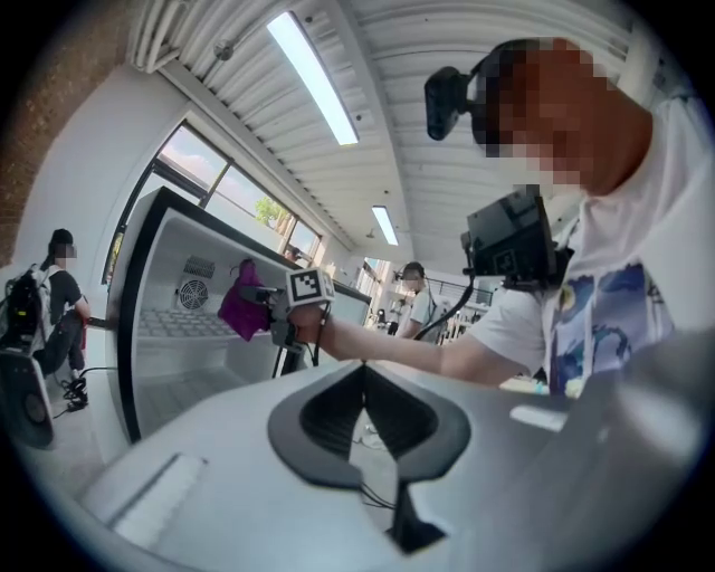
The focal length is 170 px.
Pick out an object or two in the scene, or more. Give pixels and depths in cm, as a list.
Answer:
- cloth (241, 311): 30.1 cm

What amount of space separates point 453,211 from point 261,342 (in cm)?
262.7

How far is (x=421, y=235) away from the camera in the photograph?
9.826ft

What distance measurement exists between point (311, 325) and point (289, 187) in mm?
2852

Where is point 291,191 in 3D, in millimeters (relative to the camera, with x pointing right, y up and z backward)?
(-1147, 1489, -2555)

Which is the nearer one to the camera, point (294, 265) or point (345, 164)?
point (294, 265)

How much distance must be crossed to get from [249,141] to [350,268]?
3247mm

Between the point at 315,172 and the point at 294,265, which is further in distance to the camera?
the point at 315,172

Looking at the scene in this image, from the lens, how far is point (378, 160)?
1721 millimetres

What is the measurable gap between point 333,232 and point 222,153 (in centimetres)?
258.3

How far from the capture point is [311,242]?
3779mm

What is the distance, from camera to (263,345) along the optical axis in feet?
1.423

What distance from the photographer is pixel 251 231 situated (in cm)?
248.9

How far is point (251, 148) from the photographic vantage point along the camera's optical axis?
167.4cm

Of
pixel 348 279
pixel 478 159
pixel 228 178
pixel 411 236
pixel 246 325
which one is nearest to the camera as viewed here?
pixel 246 325

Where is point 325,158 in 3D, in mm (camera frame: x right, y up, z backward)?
(-430, 1572, -1887)

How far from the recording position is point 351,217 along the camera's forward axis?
3.272 m

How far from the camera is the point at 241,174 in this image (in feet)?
6.606
